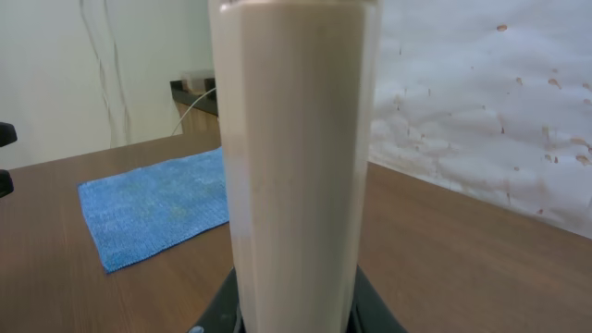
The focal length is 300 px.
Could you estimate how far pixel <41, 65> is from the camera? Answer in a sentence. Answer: Looking through the camera, pixel <41, 65> is about 120.2 cm away.
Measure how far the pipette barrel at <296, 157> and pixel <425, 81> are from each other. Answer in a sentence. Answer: The direct distance between the pipette barrel at <296, 157> and pixel <425, 81> works out to 51.5 cm.
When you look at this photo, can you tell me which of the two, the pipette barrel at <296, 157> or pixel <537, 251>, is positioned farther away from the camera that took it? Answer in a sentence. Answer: Of the pipette barrel at <296, 157> and pixel <537, 251>, the one sitting further away is pixel <537, 251>.
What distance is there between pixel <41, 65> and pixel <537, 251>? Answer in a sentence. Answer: The distance of pixel <41, 65> from pixel <537, 251> is about 163.4 cm.
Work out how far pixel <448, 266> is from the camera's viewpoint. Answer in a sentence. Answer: The distance from the camera to pixel <448, 266> is 33.7 cm.
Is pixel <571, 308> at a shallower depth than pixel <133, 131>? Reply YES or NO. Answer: YES
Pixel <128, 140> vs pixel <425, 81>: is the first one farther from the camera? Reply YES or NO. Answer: YES
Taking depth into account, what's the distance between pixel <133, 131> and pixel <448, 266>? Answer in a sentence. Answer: Going straight from pixel <133, 131> to pixel <448, 266> covers 153.0 cm.
